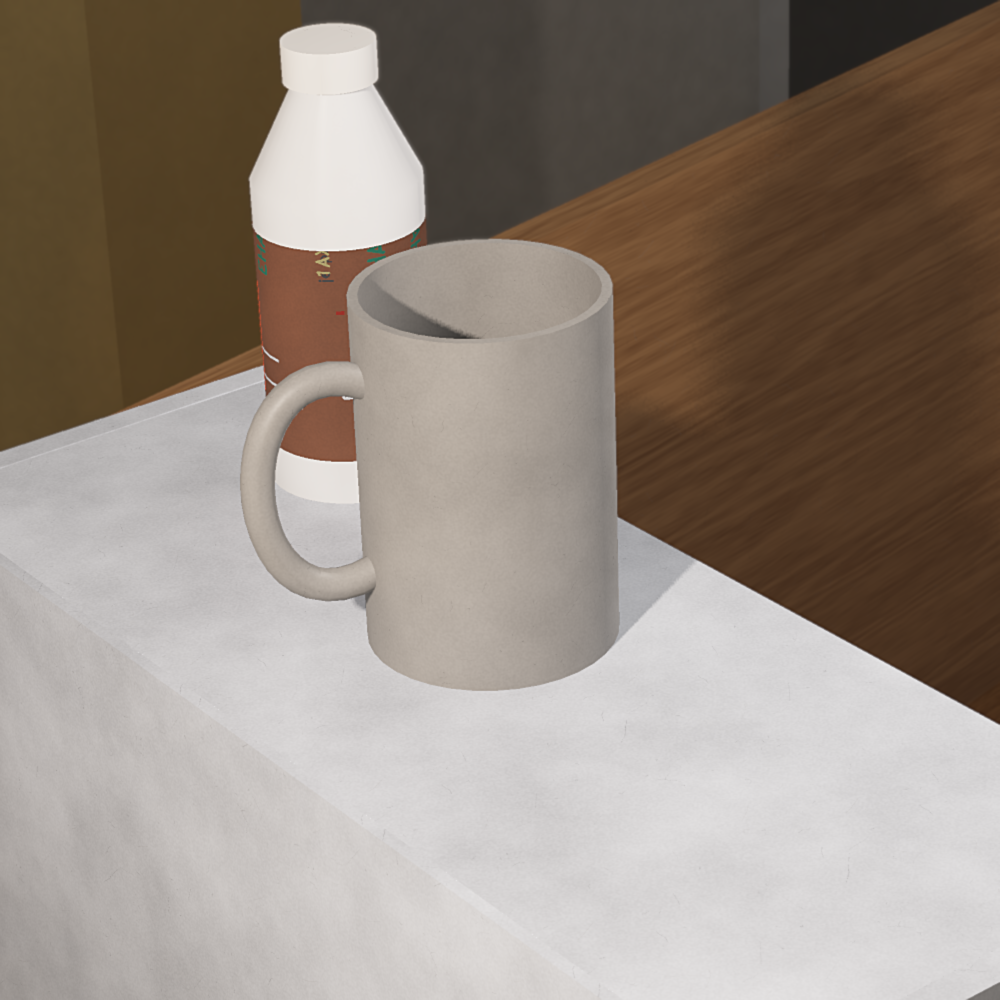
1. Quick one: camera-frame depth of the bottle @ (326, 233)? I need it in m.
0.989m
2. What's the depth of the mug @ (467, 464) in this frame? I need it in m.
0.888m
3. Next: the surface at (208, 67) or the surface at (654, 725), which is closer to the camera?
the surface at (654, 725)
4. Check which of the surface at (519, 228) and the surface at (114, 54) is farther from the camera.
the surface at (114, 54)
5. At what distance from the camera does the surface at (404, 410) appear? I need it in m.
0.887m
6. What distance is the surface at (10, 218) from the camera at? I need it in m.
2.335m
